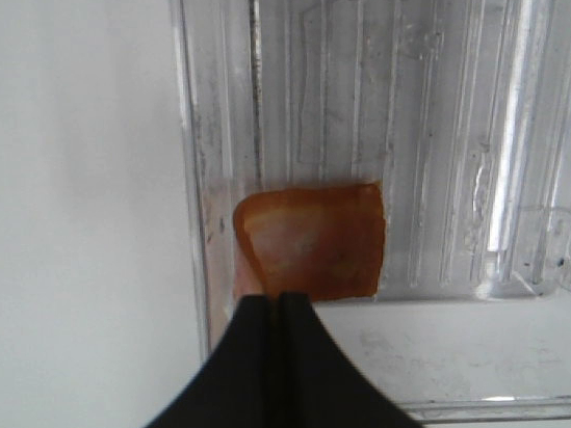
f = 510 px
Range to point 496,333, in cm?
20.2cm

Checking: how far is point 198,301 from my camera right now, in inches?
7.5in

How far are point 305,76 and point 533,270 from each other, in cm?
11.0cm

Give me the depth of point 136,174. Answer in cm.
16.9cm

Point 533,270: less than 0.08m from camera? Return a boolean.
false

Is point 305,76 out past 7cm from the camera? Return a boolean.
true

